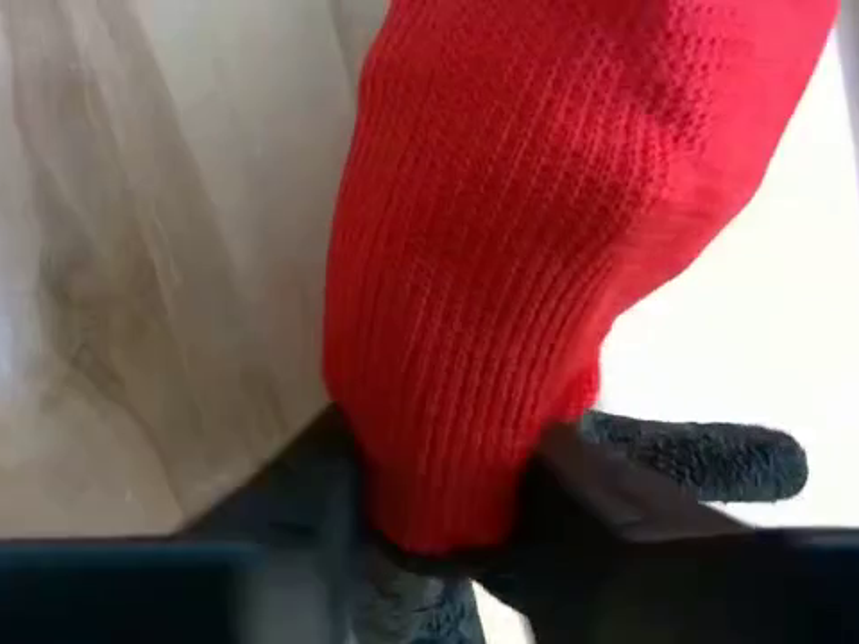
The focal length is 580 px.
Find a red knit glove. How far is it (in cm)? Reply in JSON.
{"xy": [571, 124], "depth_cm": 7.0}
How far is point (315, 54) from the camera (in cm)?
10.4
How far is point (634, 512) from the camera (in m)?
0.063
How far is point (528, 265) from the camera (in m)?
0.074
